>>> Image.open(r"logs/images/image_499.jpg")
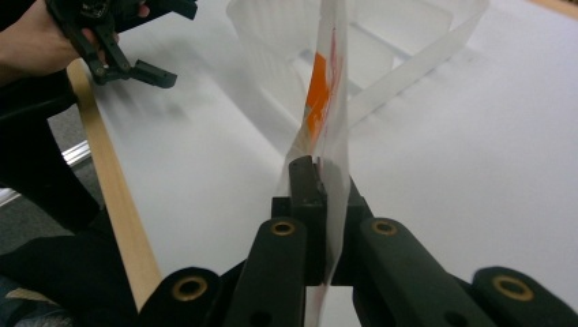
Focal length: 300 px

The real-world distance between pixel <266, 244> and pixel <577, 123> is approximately 332 millimeters.
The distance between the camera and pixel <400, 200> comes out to 246 millimeters.
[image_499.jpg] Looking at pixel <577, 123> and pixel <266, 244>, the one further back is pixel <577, 123>.
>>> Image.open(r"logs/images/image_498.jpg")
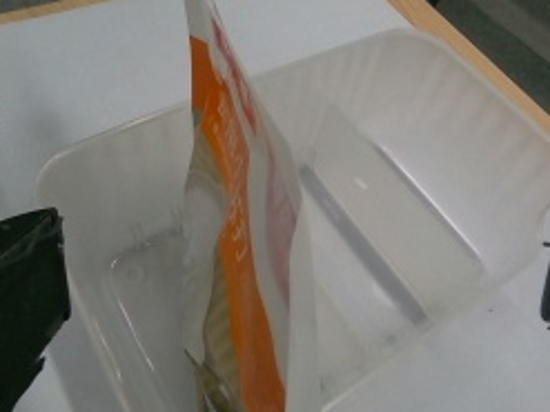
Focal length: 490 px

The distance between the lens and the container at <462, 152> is 293 millimeters.
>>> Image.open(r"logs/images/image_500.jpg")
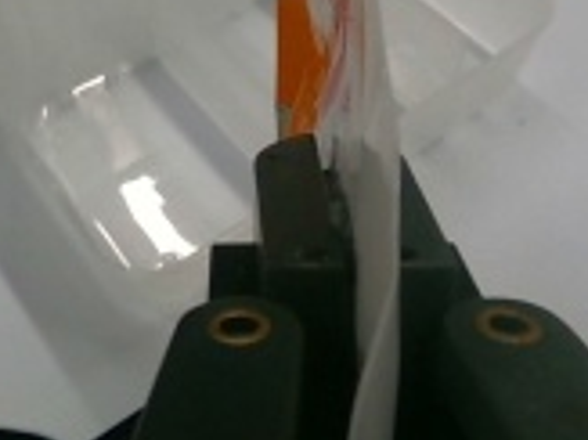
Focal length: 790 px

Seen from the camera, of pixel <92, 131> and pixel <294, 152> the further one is pixel <92, 131>.
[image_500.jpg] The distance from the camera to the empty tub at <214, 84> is 374 millimeters.
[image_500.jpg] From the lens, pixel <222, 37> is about 391 millimeters away.
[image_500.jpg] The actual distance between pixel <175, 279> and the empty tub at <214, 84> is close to 127 millimeters.
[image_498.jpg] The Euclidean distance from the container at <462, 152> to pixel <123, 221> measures 201 millimeters.
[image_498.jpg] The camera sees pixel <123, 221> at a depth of 263 millimeters.
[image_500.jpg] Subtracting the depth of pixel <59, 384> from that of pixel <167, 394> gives -237 millimeters.
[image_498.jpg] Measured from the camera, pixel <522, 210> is 272 millimeters away.
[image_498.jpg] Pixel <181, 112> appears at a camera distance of 226 millimeters.
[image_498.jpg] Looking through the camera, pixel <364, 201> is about 296 millimeters away.
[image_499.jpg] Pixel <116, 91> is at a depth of 366 millimeters.
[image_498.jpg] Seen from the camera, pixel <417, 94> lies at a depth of 302 millimeters.
